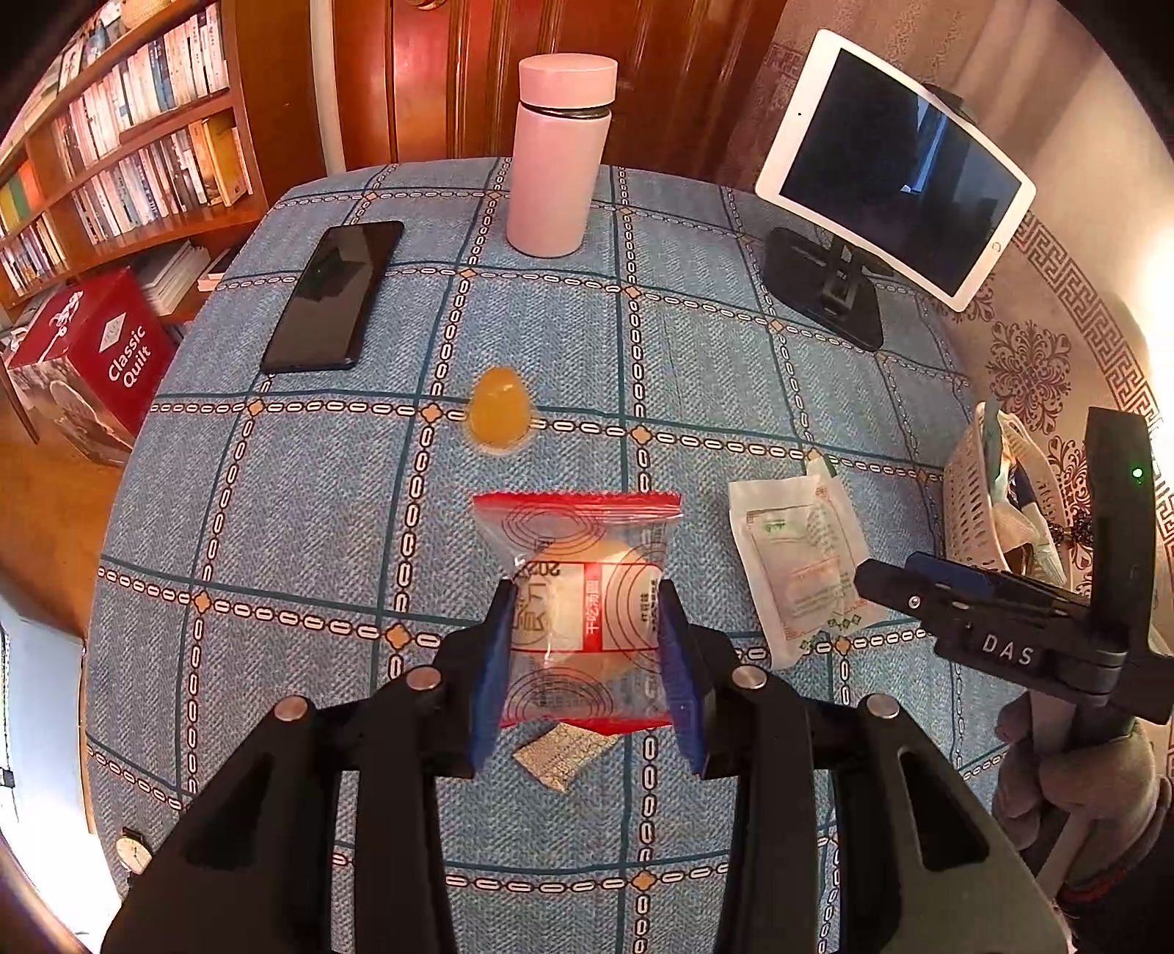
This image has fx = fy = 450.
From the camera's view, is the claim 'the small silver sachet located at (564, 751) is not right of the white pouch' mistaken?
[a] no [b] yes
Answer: a
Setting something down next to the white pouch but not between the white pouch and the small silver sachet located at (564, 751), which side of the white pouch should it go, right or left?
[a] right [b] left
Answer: a
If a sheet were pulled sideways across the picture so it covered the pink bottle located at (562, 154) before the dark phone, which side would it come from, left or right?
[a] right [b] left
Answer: a
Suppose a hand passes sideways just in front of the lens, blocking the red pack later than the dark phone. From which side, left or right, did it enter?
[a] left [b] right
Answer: a
